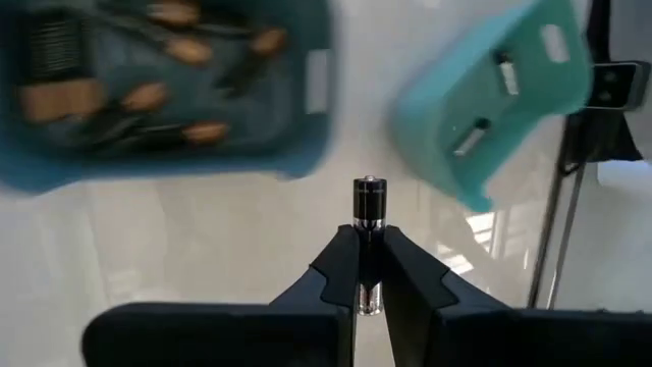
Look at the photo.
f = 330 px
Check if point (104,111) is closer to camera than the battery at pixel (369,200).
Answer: Nope
